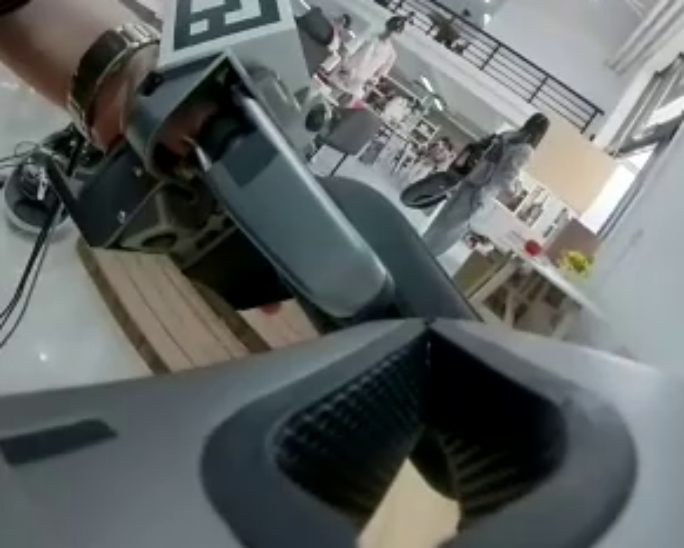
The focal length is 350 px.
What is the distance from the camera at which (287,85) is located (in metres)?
0.173

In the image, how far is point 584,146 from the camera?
259.7 cm

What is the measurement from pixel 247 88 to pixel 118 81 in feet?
0.251

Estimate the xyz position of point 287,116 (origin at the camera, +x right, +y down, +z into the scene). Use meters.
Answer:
(-0.032, -0.083, 0.184)

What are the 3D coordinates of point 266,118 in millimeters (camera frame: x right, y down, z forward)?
(-33, -61, 139)

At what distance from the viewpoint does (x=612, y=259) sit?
175.5cm

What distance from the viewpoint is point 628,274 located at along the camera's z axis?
58.86 inches

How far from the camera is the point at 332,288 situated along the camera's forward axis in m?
0.143

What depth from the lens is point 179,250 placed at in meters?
0.189

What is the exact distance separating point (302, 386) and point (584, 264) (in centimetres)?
210.5

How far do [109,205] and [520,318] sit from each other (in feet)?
7.209

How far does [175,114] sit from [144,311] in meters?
1.294

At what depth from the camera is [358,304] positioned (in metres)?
0.144

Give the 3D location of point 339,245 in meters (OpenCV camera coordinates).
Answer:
(-0.001, -0.011, 0.141)

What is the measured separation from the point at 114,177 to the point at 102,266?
1.323m

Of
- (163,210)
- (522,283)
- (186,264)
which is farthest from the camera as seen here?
(522,283)

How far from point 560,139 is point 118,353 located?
132.84 inches

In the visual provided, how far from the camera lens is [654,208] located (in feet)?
5.103

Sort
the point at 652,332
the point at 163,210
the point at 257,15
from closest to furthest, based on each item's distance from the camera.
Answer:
the point at 257,15 → the point at 163,210 → the point at 652,332

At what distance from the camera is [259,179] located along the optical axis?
0.463ft

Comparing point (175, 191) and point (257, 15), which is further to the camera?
point (175, 191)

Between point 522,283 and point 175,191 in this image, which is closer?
point 175,191
